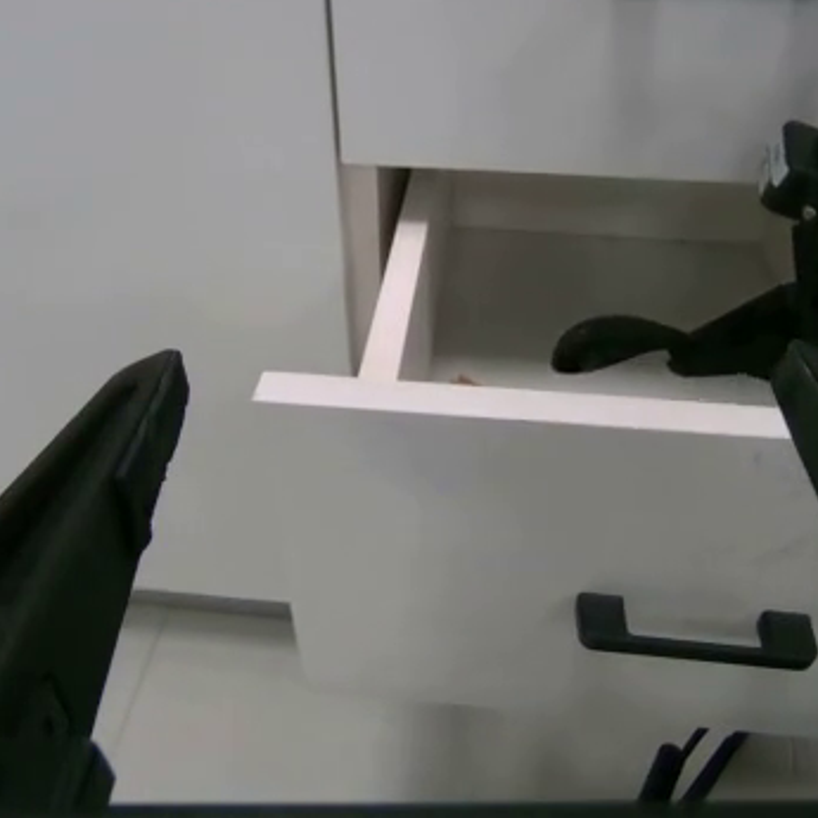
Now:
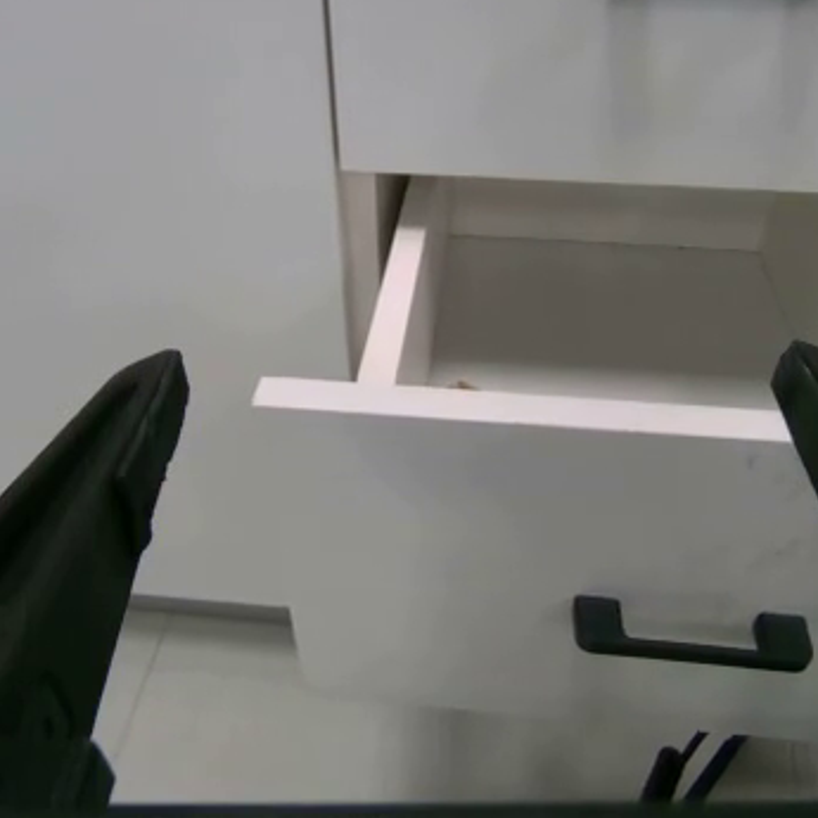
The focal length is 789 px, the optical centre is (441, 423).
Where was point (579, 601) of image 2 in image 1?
[582, 598]
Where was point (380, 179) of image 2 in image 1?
[381, 171]
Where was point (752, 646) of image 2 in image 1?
[757, 643]
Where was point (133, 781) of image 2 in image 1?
[135, 777]
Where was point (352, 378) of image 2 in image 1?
[353, 373]
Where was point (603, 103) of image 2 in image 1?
[608, 96]
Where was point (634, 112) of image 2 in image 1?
[639, 105]
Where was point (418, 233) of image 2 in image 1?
[420, 226]
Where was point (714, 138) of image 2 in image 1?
[721, 132]
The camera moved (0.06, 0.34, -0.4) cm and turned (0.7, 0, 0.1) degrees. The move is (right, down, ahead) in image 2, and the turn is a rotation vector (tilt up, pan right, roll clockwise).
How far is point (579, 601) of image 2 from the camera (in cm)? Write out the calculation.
Match in image 1: (582, 598)
Lens distortion: small
Corrected for the turn = (582, 598) rotated by (-0.7, 0, -0.1) degrees = (583, 608)
Parallax in y = 608 − 601 = 7 px, too small to triangulate
Depth by eye ≈ 33.9 cm
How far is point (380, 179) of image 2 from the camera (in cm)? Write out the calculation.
Match in image 1: (381, 171)
Lens distortion: small
Corrected for the turn = (381, 171) rotated by (-0.7, 0, -0.1) degrees = (381, 182)
Parallax in y = 182 − 179 = 3 px, too small to triangulate
Depth by eye ≈ 43.5 cm
